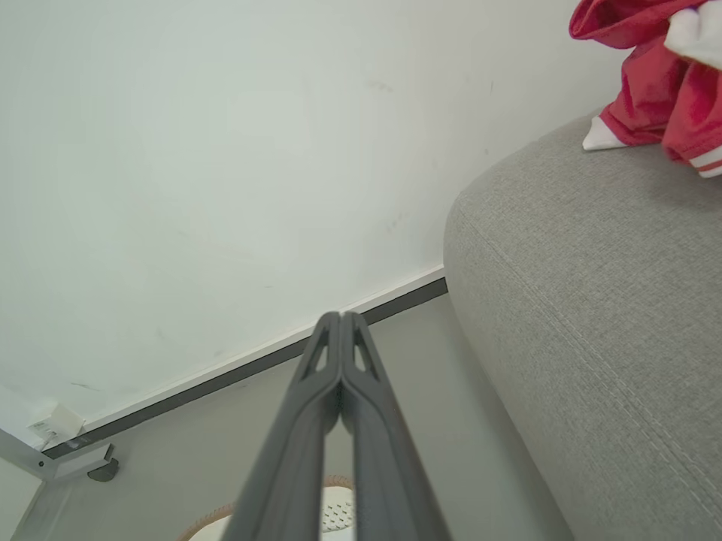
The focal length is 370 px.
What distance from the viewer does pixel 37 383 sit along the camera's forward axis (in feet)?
2.679

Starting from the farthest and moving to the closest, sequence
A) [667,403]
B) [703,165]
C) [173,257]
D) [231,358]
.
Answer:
[231,358] → [173,257] → [703,165] → [667,403]

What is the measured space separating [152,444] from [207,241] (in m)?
0.547

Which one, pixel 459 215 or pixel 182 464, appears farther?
pixel 182 464

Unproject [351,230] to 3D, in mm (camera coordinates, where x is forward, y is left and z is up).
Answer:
(716, 21, 77)

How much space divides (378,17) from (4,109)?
0.591 meters

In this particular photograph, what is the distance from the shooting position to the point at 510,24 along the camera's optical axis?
0.573m

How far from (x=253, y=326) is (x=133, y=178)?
37.1cm

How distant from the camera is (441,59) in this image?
0.587 metres

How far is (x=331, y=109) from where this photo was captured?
60.4 cm

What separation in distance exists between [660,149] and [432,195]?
428mm

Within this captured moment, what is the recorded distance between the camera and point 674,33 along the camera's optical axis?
0.752 feet

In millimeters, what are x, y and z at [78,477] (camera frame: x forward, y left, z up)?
(829, 715, -522)

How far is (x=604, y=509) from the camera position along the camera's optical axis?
0.200 meters

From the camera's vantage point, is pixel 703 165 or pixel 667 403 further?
pixel 703 165

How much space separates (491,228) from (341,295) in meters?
0.476

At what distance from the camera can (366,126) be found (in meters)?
0.625

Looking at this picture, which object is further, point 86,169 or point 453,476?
point 86,169

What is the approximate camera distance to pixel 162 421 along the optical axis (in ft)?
2.910

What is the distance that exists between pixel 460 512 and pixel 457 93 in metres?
0.628

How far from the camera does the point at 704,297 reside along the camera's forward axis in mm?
195

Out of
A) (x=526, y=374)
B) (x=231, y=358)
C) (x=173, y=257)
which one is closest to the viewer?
(x=526, y=374)

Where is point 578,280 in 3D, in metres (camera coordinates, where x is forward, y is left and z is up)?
(0.256, -0.149, -0.007)
